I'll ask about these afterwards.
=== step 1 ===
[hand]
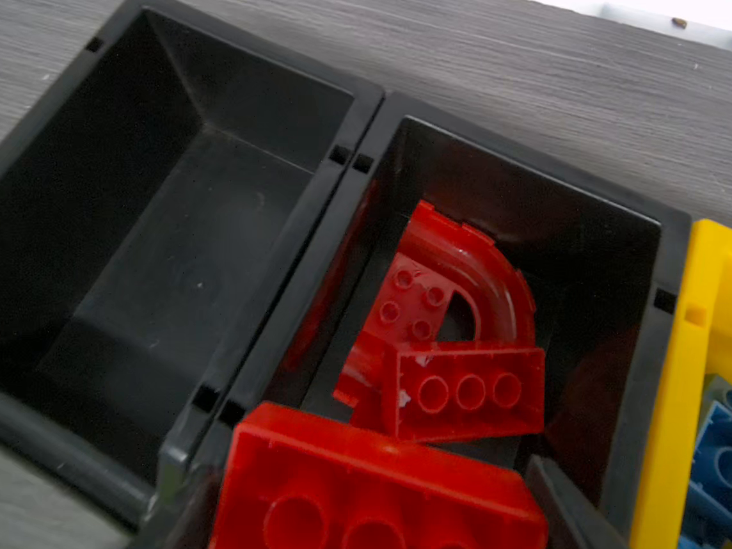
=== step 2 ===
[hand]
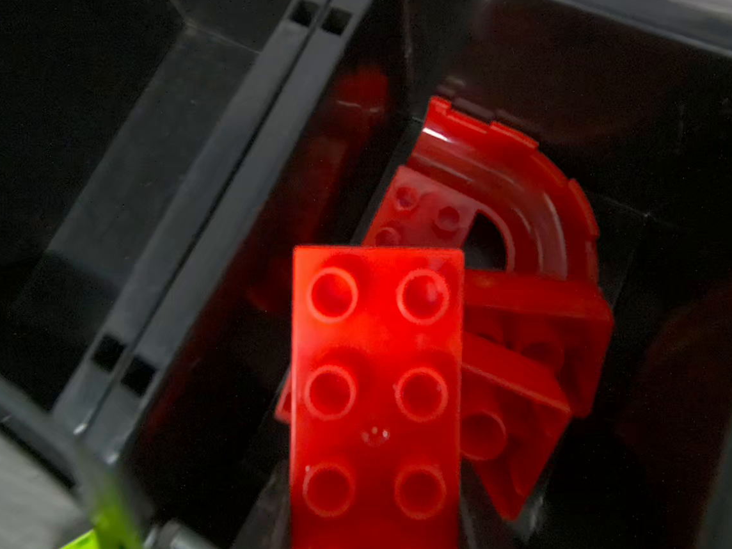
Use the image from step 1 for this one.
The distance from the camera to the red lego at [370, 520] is 3.4 in.
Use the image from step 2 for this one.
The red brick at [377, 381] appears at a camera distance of 3.1 in.
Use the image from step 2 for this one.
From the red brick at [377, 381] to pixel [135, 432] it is 2.1 in.
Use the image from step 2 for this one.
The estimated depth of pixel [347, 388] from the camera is 3.1 in.
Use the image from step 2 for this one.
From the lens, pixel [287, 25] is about 4.1 in away.
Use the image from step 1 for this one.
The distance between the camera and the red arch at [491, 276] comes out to 8.2 in.
